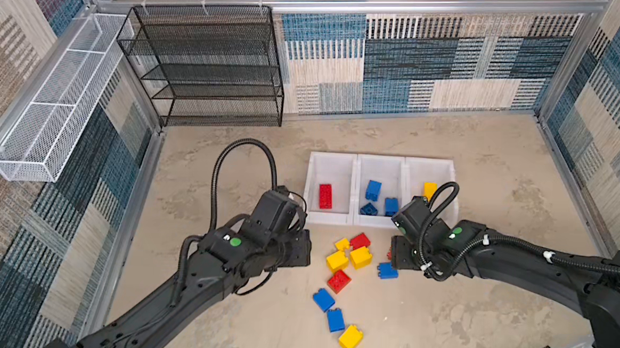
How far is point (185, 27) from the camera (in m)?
1.027
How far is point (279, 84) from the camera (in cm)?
112.6
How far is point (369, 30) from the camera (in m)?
1.048
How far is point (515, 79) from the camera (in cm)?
117.7
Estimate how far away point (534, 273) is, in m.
0.525
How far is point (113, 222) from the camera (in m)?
1.032
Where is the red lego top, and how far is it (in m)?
(361, 241), 0.957 m
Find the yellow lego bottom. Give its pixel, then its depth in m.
(351, 338), 0.810 m
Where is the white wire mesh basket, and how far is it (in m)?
(40, 148), 0.712 m
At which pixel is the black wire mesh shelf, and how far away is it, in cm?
(194, 66), 111.3 cm
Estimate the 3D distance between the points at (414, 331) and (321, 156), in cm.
45.7
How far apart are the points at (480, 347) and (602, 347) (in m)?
0.387
